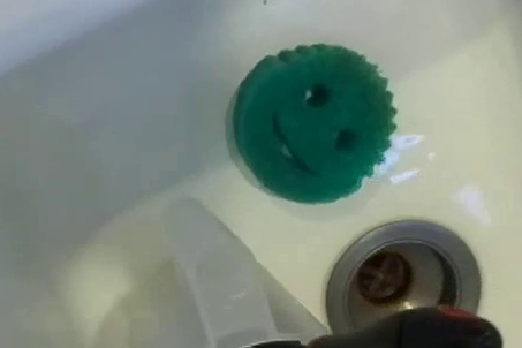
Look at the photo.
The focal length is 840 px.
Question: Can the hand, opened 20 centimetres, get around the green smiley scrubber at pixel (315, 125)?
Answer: Yes

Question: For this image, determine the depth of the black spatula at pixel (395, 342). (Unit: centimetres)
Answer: It's 29.4 centimetres away.

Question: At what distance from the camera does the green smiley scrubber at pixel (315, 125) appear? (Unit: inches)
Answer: It's 20.5 inches away.

